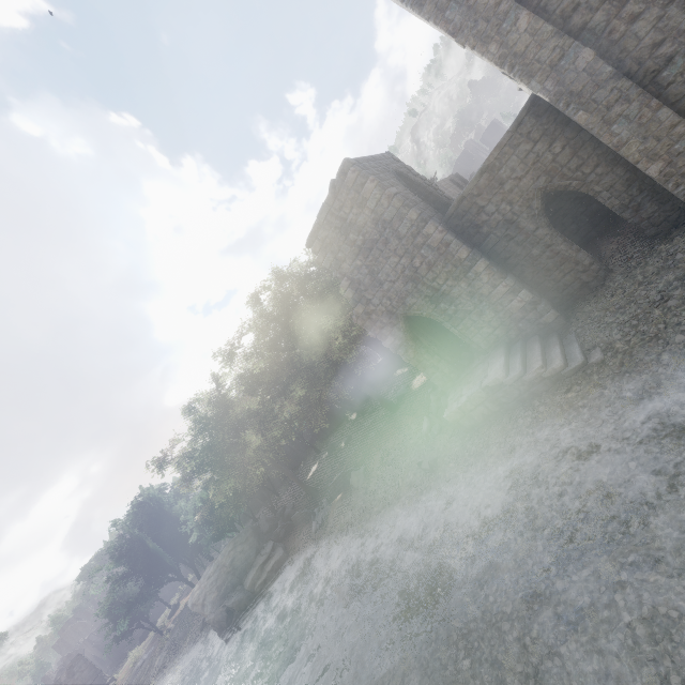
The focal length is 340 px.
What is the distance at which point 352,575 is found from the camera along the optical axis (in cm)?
1616

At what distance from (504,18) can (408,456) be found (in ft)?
56.6

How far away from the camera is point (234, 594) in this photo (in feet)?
82.7

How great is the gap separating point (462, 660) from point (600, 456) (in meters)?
6.54

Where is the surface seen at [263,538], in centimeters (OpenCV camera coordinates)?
(-655, 1635, 2852)

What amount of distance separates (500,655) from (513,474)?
480 centimetres

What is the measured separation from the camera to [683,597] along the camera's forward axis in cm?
623

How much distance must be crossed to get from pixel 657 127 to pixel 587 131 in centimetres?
183

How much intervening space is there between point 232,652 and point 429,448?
2052 centimetres

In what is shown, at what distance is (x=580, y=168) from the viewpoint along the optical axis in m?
11.7

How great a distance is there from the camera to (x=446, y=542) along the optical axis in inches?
483

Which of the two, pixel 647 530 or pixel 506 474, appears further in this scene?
pixel 506 474

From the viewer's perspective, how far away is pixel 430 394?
17766 millimetres

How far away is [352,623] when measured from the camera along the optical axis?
46.2 ft

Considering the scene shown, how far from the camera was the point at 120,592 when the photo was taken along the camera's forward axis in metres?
40.4

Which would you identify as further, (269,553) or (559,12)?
(269,553)

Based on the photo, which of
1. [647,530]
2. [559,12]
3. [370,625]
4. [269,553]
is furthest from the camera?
[269,553]

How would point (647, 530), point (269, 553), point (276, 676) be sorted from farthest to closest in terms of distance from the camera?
point (269, 553), point (276, 676), point (647, 530)

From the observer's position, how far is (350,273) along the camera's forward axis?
1597 cm

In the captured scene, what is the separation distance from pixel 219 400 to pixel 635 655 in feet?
76.4

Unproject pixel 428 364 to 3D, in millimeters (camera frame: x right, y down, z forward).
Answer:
(4182, 1065, 16625)

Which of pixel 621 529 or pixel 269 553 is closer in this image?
pixel 621 529

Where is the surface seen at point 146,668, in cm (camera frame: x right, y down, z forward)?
(-2104, 3491, 3669)
